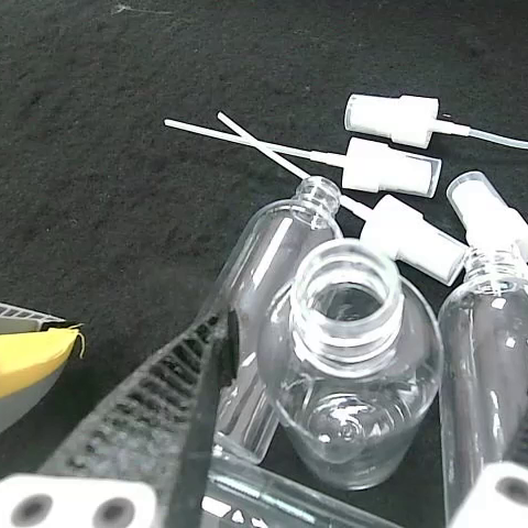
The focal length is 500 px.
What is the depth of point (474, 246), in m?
0.20
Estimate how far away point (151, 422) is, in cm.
9.3
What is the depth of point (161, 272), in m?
0.23
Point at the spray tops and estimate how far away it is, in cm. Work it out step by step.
Pixel: (391, 119)
Edge pixels: (346, 111), (470, 129)
Size in the image = √((470 - 346)² + (129 - 111)²) = 125 px
True size ≈ 5.9 cm
Depth = focal length · true size / size in the image = 500 · 5.9 / 125 = 23.6 cm
